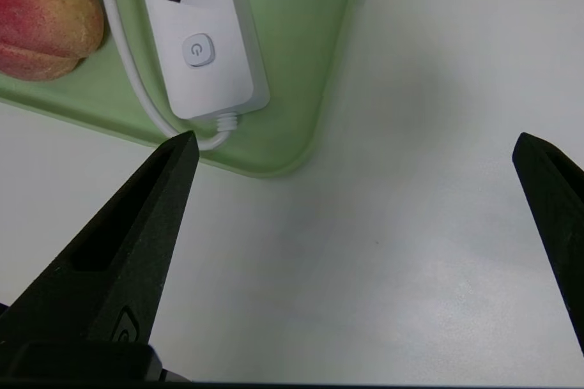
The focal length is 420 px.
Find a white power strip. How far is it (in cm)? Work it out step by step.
Location: (205, 39)
Edges: (153, 33), (251, 11)
Size in pixels = √((251 - 153)² + (33 - 11)²) = 100 px
Real size ≈ 5.4 cm
Distance = focal length · real size / size in pixels = 420 · 5.4 / 100 = 22.7 cm
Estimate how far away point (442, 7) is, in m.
0.23
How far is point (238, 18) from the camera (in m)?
0.22
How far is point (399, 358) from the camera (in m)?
0.24
